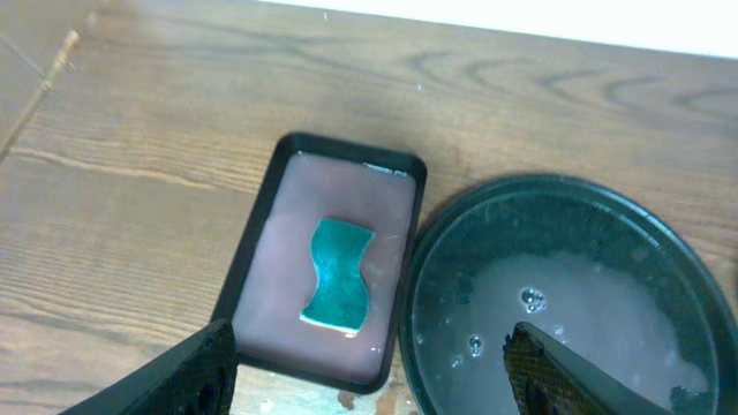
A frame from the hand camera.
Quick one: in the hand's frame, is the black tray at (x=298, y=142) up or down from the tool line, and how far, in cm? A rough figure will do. down 6
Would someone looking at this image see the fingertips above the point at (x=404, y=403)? Yep.
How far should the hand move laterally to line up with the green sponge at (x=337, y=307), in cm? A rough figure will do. left 4
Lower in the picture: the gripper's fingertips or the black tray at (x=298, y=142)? The gripper's fingertips.
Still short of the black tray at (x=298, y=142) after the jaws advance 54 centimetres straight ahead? Nope.
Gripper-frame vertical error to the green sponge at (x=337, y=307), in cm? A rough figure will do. down 20
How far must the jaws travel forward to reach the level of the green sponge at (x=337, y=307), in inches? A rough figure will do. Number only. 9
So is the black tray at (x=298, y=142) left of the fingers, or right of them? left
